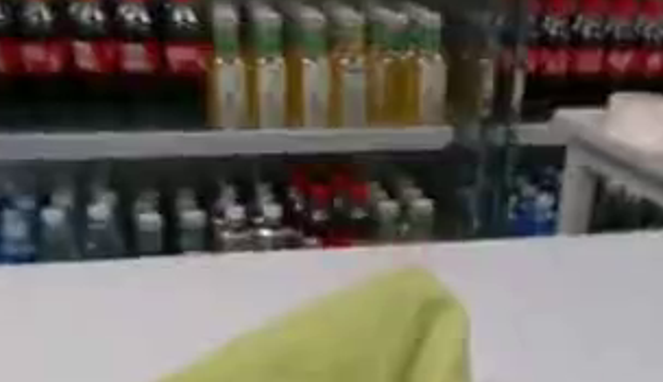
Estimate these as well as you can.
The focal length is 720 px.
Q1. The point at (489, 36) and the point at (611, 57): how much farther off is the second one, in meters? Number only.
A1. 0.19

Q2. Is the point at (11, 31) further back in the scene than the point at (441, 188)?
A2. nope

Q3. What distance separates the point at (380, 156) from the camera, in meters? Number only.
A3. 1.55

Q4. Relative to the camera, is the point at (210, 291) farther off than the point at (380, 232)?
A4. nope

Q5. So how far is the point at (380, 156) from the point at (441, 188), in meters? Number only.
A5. 0.17

